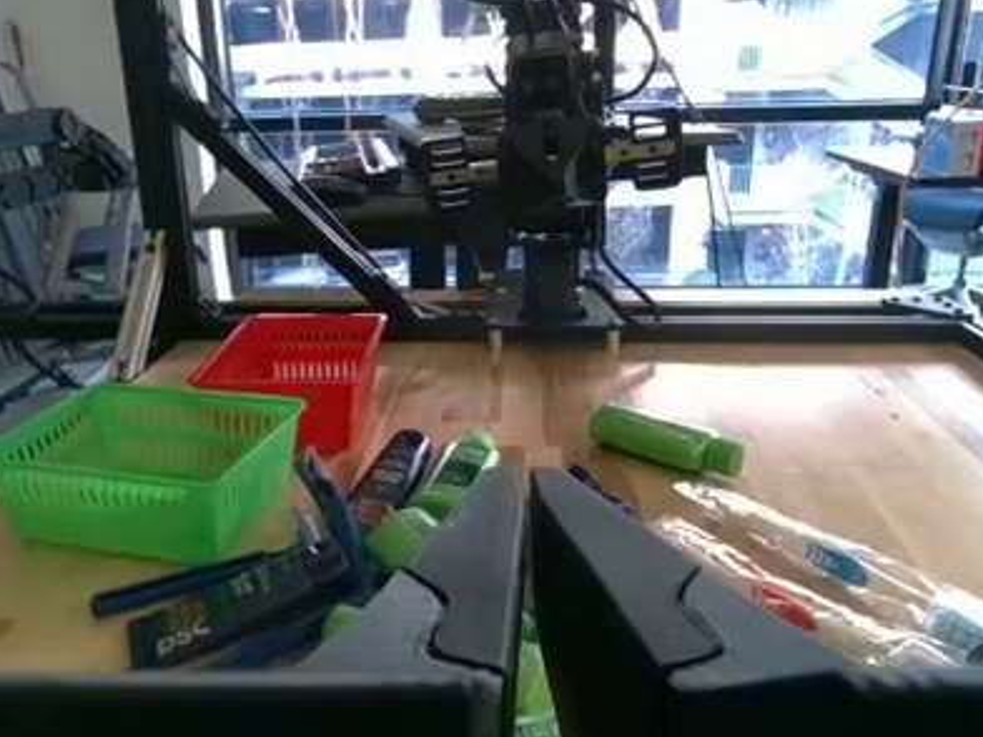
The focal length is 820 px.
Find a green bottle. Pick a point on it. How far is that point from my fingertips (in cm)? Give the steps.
Where the fingertips would meet: pixel (537, 493), depth ≈ 10.9 cm
Green bottle: pixel (668, 442), depth ≈ 51.3 cm
Forward = object depth - fingertip depth = 51.3 - 10.9 = 40.4 cm
Right of the fingertips ≈ 12.1 cm
Down from the fingertips ≈ 3.7 cm
Straight-line distance = sqrt(forward^2 + right^2 + down^2) = sqrt(40.4^2 + 12.1^2 + 3.7^2) = 42.3 cm
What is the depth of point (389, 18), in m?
3.455
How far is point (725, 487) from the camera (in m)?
0.493
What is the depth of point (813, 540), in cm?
41.5
